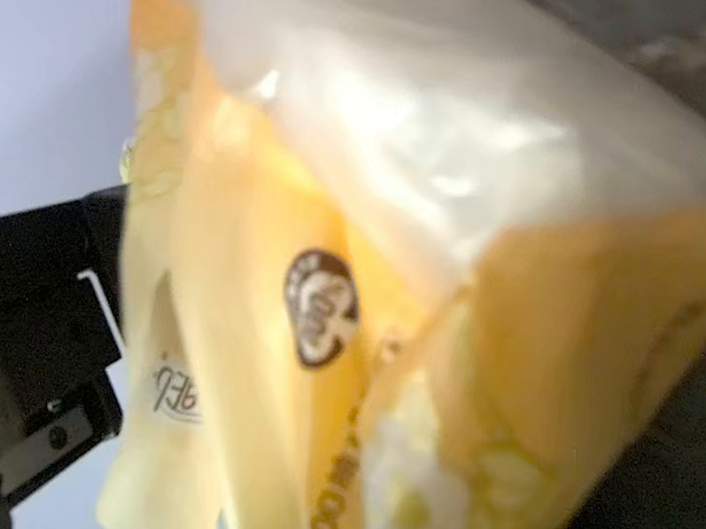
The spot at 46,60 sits 0.543 metres from the camera.
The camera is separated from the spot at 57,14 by 0.535 metres.
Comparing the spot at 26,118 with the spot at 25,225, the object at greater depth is the spot at 26,118.
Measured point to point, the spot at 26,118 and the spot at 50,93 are 0.030 metres apart.
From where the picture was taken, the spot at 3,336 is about 0.156 metres away.
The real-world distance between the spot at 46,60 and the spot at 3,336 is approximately 0.472 metres.
